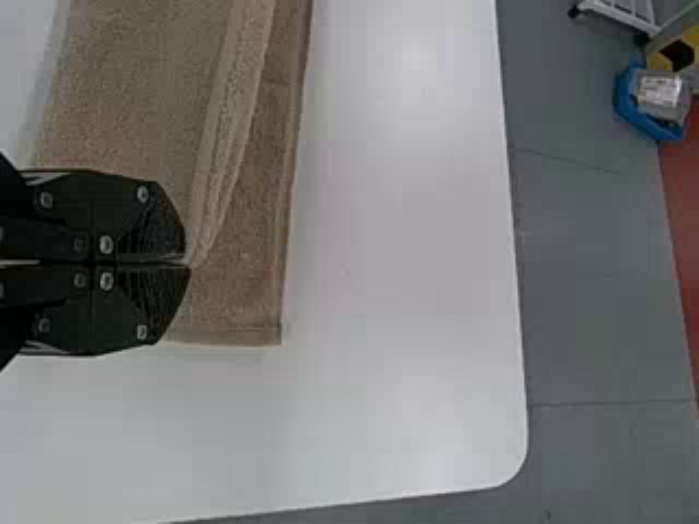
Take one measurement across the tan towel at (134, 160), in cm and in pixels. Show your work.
Physical size: about 16.0 cm
Endpoints: (33, 151), (292, 175)
Size in pixels = sqrt((292 - 33)^2 + (175 - 151)^2) = 260 px
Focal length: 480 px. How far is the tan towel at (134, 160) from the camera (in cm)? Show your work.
Distance from the camera = focal length * physical size / size in pixels = 480 * 16.0 / 260 = 29.5 cm
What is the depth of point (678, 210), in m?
1.885
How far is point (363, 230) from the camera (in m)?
0.361
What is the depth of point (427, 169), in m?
0.396
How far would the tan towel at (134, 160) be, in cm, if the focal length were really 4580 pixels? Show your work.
Distance from the camera = focal length * physical size / size in pixels = 4580 * 16.0 / 260 = 281.8 cm
